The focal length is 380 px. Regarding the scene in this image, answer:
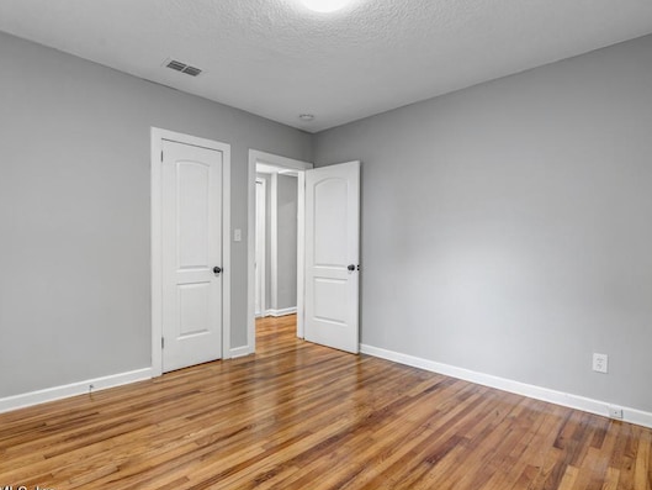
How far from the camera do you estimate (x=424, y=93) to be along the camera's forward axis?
12.0 ft

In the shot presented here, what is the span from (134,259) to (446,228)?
286cm

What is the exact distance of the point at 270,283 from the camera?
21.0ft

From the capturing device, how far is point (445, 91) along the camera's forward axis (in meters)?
3.61

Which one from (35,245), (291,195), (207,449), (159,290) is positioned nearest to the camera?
(207,449)

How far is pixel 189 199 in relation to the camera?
3.60 m

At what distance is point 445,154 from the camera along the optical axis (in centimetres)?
366

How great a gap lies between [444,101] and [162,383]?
12.0 feet

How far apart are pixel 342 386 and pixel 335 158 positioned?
266 centimetres

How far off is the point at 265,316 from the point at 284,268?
877 millimetres

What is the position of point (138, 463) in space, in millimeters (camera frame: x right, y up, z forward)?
(-1028, -1196, 1986)

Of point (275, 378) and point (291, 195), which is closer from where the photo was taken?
point (275, 378)

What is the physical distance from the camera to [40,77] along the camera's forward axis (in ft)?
8.89

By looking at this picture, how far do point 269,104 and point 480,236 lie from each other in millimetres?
2434

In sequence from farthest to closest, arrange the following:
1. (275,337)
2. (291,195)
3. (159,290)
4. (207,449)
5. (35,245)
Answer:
(291,195)
(275,337)
(159,290)
(35,245)
(207,449)

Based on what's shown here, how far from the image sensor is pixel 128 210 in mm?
3165

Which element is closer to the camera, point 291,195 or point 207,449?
point 207,449

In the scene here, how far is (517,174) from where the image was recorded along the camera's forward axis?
322 cm

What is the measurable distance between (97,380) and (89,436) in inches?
31.3

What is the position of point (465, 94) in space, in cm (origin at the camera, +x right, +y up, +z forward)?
(127, 137, 353)

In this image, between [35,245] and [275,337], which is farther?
[275,337]

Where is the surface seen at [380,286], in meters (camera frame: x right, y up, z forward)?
(0.59, -0.46, 4.15)

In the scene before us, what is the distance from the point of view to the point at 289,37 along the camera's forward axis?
8.74ft
